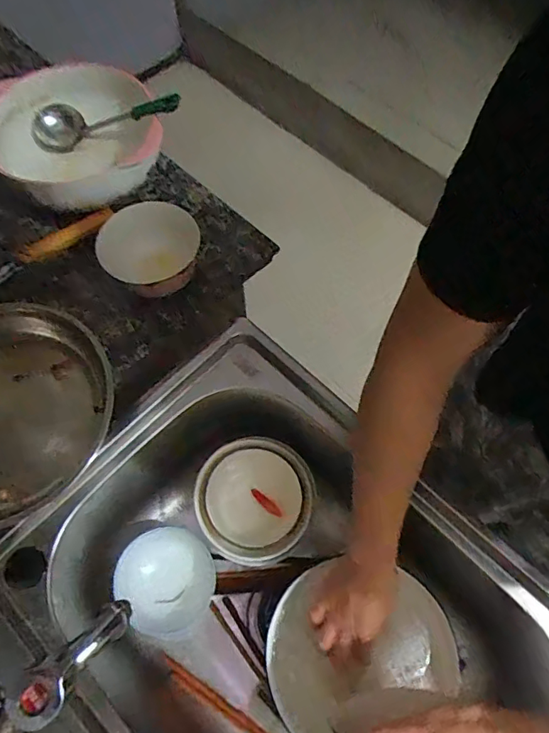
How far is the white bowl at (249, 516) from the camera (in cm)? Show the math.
Edge pixels: (254, 437), (254, 567)
True span ≈ 15.7 cm
Apparent span = 567 - 437 = 130 px
Focal length ≈ 500 px
Distance = focal length × true span / apparent span = 500 × 15.7 / 130 = 60.4 cm
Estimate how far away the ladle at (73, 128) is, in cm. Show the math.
Edge pixels: (32, 120), (178, 107)
True span ≈ 18.4 cm
Apparent span = √((178 - 32)² + (120 - 107)²) = 147 px
Distance = focal length × true span / apparent span = 500 × 18.4 / 147 = 62.6 cm
